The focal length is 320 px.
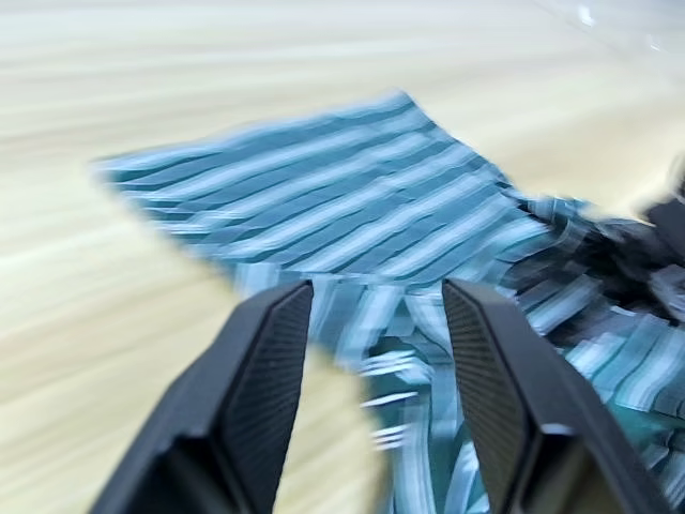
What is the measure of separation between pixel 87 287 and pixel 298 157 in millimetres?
181

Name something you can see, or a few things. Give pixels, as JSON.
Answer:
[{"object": "pale wooden table", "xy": [162, 63]}]

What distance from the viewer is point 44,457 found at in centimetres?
15.2

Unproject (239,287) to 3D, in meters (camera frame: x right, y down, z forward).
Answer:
(-0.073, 0.009, 0.209)

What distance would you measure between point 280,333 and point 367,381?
0.132 m

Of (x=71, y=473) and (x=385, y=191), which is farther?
(x=385, y=191)

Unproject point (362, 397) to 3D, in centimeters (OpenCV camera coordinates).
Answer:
(0.6, 7.3, 19.0)

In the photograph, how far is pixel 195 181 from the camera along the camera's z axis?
246 millimetres

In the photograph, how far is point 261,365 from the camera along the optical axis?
0.064 meters

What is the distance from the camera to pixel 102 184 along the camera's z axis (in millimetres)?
234

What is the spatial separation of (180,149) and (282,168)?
0.082 metres

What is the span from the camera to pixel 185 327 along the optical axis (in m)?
0.196

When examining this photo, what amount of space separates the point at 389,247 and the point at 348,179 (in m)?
0.079

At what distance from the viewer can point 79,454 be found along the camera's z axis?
155 mm

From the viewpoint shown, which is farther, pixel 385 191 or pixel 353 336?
pixel 385 191

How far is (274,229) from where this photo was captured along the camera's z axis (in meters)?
0.236

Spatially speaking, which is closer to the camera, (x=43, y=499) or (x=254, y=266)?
(x=43, y=499)

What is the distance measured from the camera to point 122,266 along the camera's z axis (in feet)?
0.683
